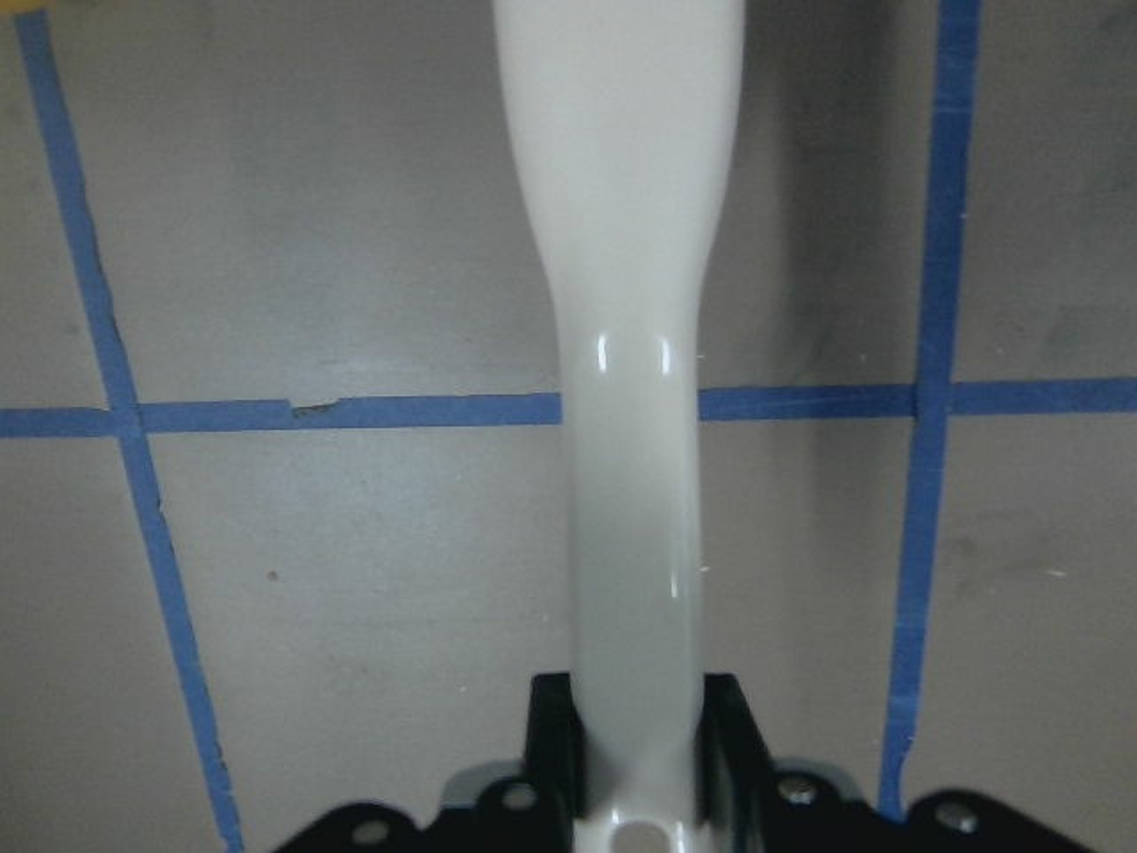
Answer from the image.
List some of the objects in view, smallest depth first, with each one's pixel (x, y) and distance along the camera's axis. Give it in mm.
1. blue tape: [32, 29]; 223 mm
2. blue tape: [1098, 395]; 229 mm
3. blue tape: [935, 390]; 233 mm
4. blue tape: [821, 402]; 237 mm
5. blue tape: [542, 407]; 246 mm
6. blue tape: [13, 422]; 266 mm

